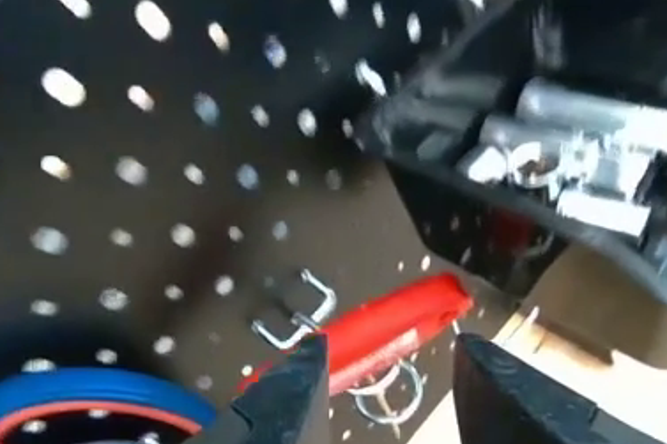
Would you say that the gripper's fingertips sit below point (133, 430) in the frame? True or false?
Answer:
false
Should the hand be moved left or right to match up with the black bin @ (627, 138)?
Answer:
right
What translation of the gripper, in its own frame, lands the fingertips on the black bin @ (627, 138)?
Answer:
8.3 centimetres to the right, 3.1 centimetres up, 9.7 centimetres forward
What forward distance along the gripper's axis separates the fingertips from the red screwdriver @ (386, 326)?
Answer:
5.0 centimetres
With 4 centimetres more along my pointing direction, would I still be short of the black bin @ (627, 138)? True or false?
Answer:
true
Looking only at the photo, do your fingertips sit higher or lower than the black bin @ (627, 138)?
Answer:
lower
